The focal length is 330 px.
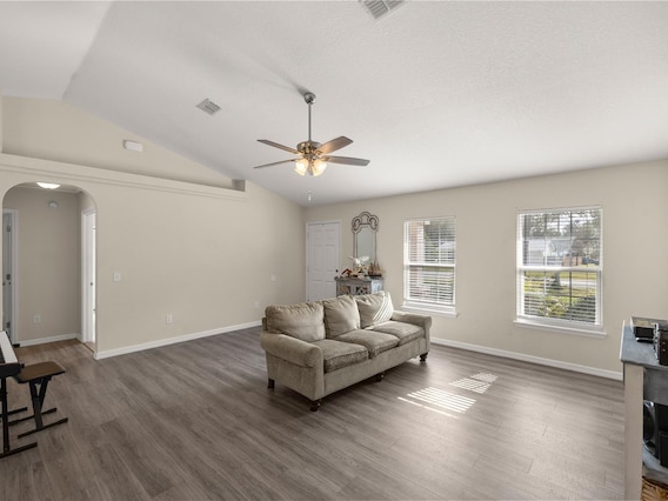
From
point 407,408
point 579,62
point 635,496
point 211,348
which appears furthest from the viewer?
point 211,348

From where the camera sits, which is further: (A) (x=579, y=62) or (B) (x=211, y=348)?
(B) (x=211, y=348)

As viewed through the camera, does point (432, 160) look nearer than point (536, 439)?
No

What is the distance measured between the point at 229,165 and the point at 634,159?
5.57 metres

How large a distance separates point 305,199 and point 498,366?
4.65 meters

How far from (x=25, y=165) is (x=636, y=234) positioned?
7.28m

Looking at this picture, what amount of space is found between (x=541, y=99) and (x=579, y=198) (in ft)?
5.96

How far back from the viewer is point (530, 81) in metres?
2.70

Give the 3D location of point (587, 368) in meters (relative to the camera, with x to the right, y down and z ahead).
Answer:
(3.09, 1.44, 4.00)

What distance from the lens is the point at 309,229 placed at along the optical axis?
7.47 m

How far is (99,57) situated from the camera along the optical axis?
3.52m

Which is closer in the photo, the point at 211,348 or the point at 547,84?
the point at 547,84

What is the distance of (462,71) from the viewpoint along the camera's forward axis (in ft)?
8.95

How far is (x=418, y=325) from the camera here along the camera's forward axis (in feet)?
14.7

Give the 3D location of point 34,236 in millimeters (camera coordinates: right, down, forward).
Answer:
(-4806, -216, 5309)

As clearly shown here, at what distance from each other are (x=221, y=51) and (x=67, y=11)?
1278 millimetres

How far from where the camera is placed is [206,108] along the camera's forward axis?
4139 mm

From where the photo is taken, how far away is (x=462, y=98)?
3.07 meters

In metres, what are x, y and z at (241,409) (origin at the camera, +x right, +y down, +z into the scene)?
(-0.88, 1.52, 3.14)

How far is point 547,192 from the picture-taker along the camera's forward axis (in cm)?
431

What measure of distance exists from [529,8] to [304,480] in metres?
3.37

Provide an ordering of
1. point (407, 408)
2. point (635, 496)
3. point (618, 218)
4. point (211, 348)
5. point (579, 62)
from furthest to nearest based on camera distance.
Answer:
point (211, 348) > point (618, 218) > point (407, 408) > point (579, 62) > point (635, 496)

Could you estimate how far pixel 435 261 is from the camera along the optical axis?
5.47 metres
